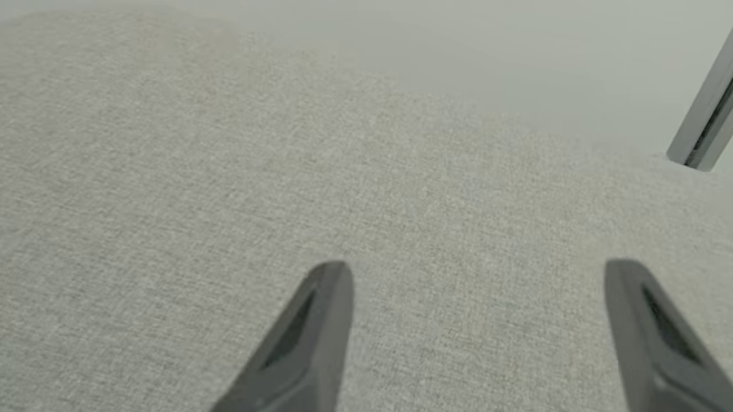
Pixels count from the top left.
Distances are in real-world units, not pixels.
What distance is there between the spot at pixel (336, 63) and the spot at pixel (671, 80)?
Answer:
460 millimeters
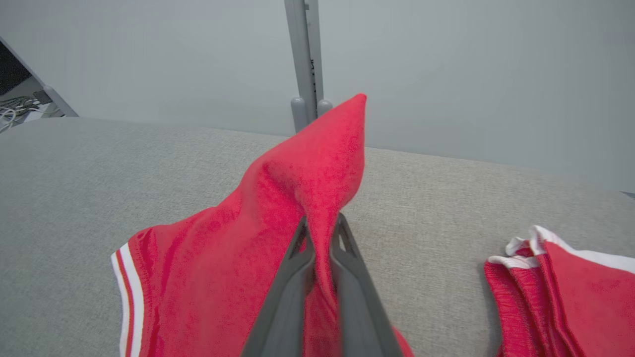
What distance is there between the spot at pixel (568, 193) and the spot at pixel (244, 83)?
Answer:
650 millimeters
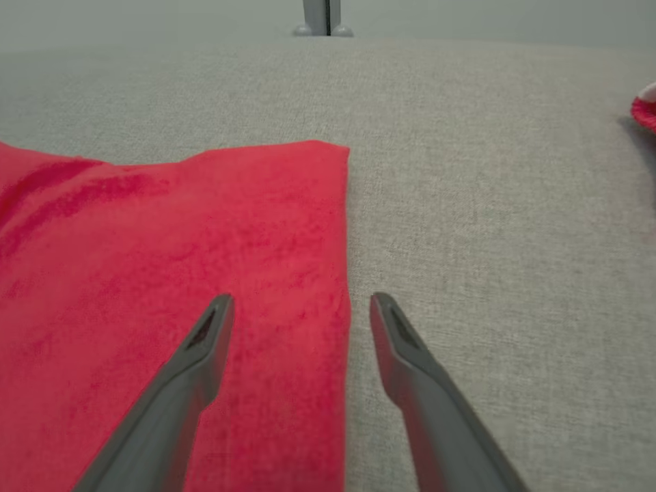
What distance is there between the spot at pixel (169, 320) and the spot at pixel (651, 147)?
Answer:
274 millimeters
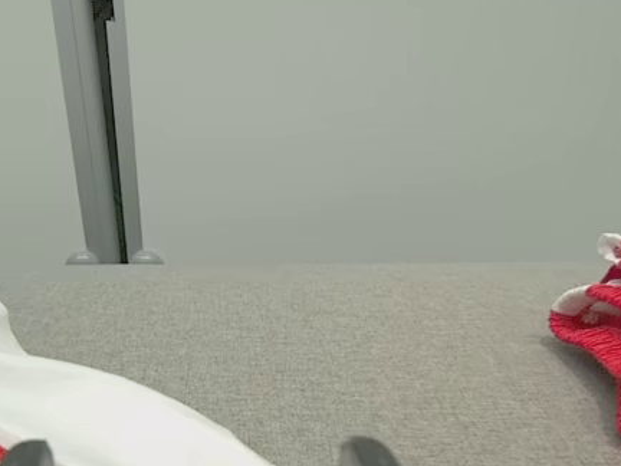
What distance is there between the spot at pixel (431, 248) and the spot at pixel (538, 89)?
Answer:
181 millimeters
